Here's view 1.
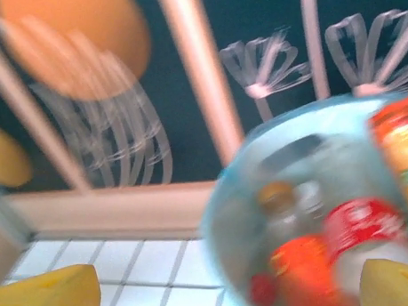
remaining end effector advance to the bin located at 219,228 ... 168 mm.
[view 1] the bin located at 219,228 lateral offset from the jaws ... Left 4 mm.
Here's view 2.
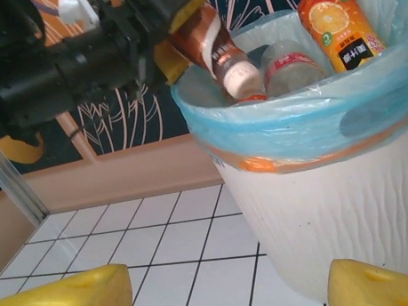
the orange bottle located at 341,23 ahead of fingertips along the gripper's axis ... 330 mm.
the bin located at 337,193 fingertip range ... 253 mm.
